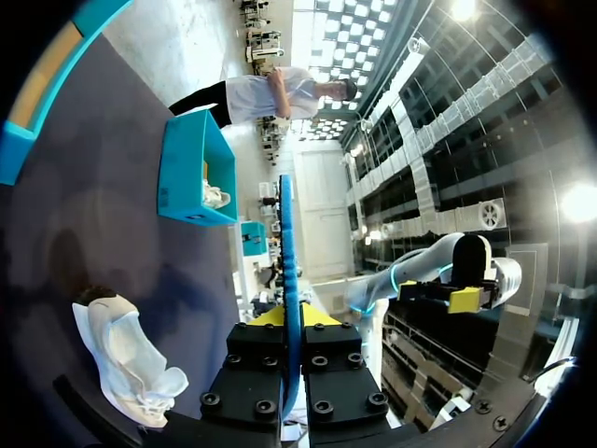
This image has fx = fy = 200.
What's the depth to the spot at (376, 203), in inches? From where the picture was taken, the spot at (376, 203) is about 253.5 inches away.
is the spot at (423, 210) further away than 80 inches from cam Yep
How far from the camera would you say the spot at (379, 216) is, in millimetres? Along the camera's viewing axis, the spot at (379, 216) is 6219 millimetres out.
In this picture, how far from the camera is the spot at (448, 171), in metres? The spot at (448, 171) appears at a camera distance of 3.112 metres.
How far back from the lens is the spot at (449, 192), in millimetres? The range from the camera to the spot at (449, 192) is 3162 millimetres.
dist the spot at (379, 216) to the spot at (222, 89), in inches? A string stretched from the spot at (379, 216) to the spot at (222, 89) would measure 240.9 inches.
